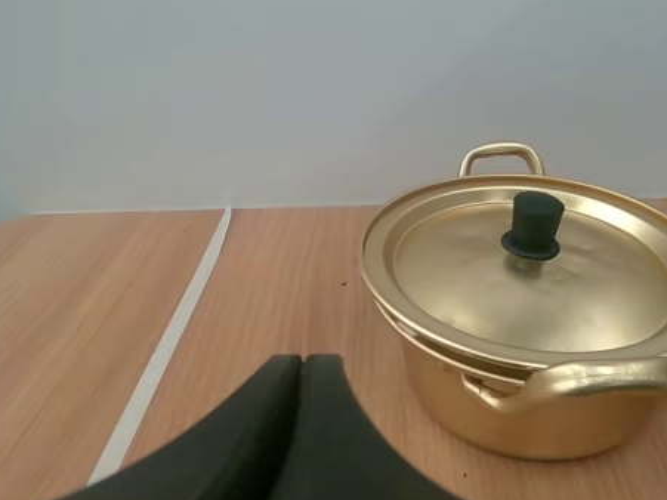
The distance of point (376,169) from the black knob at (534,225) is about twenty-four centimetres.
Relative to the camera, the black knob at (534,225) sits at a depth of twenty-six centimetres.
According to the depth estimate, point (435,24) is forty-two centimetres from the camera.
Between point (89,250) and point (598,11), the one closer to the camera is point (598,11).
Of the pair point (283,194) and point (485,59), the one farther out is point (283,194).
